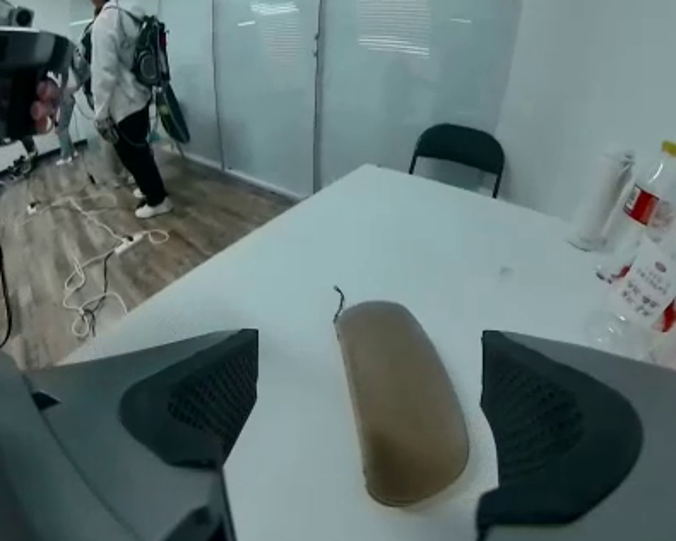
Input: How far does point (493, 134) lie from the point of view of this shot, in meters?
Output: 1.038 m
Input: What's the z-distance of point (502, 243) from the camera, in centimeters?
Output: 40.1 cm
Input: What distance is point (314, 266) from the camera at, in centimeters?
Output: 35.8 cm
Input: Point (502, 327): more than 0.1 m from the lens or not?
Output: Yes
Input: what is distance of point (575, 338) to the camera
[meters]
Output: 0.256 m
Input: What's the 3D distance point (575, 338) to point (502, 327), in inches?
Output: 4.2 in
